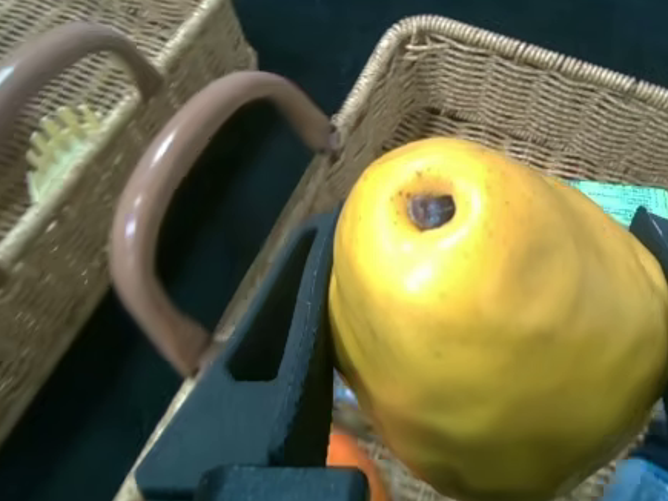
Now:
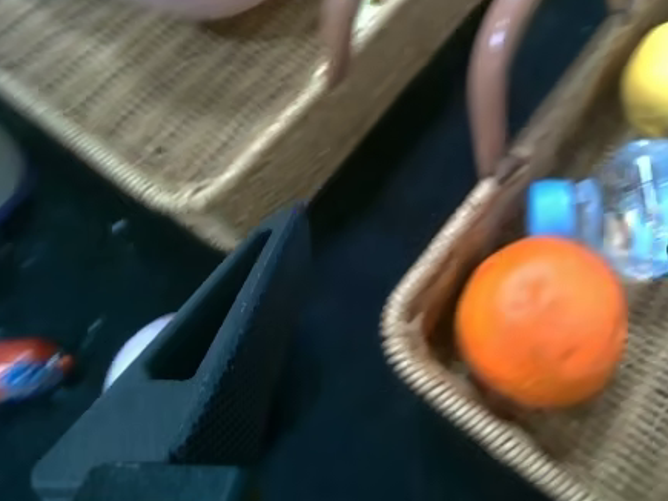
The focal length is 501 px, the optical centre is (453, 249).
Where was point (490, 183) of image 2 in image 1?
[194, 383]
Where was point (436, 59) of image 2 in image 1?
[170, 210]
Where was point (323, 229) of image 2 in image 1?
[39, 450]
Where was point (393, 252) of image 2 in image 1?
[136, 455]
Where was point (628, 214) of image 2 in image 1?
hidden
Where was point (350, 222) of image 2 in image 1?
[77, 430]
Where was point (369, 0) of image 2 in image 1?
[72, 163]
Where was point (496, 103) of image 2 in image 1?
[155, 303]
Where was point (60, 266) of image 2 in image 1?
out of view
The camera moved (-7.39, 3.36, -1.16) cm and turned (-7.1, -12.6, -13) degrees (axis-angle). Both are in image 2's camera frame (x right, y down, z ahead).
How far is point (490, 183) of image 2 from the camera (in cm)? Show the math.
Same point in image 1: (194, 383)
Lens distortion: small
Corrected for the turn = (194, 383) rotated by (7.1, 12.6, 13) degrees = (310, 267)
Shift in x = 310 - 490 = -180 px
Pixels from centre = 310 - 453 = -143 px
Depth = (focal length * move right - pixels from centre * move ahead) / shift = (501 * (-7.39) - (-143) * (-1.16)) / (-180) = (-3702.39 - 165.88) / (-180) = -3868.27 / (-180) = 21.5 cm
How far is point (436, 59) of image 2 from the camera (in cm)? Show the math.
Same point in image 1: (170, 210)
Lens distortion: small
Corrected for the turn = (170, 210) rotated by (7.1, 12.6, 13) degrees = (317, 106)
Shift in x = 317 - 436 = -119 px
Pixels from centre = 317 - 453 = -136 px
Depth = (focal length * move right - pixels from centre * move ahead) / shift = (501 * (-7.39) - (-136) * (-1.16)) / (-119) = (-3702.39 - 157.76) / (-119) = -3860.15 / (-119) = 32.4 cm
